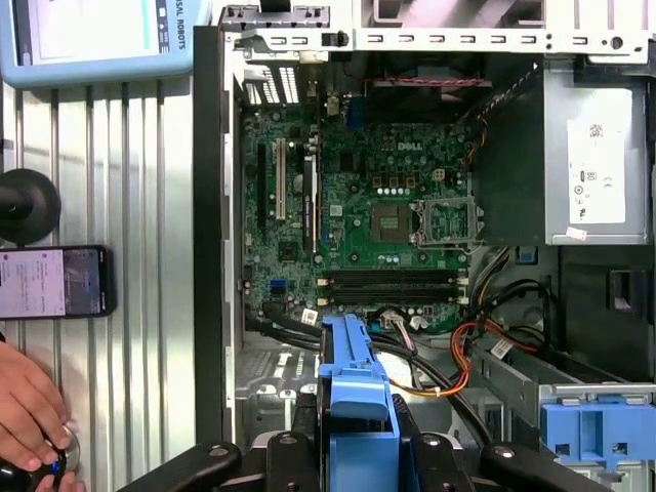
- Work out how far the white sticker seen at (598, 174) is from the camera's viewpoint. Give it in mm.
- I'd say 303 millimetres.
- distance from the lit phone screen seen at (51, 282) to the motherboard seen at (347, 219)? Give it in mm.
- ~333 millimetres
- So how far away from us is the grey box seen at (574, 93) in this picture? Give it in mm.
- It's 304 millimetres away.
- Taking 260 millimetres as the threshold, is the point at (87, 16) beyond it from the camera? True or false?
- true
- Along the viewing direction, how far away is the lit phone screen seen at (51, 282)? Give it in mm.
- The lit phone screen seen at (51, 282) sits about 441 millimetres away.
